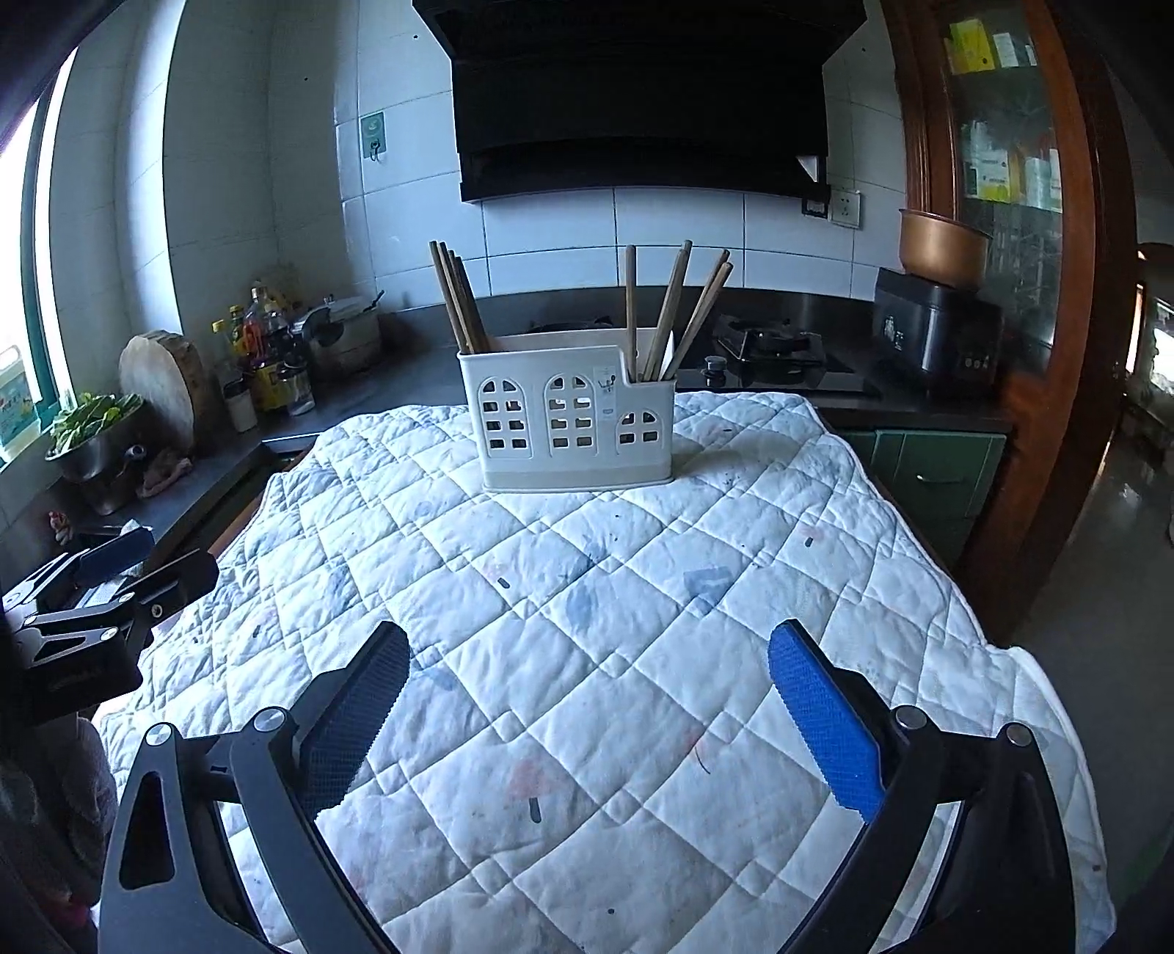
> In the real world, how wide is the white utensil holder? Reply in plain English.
Probably around 187 mm.
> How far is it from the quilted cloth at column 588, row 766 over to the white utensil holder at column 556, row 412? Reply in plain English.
Around 288 mm.
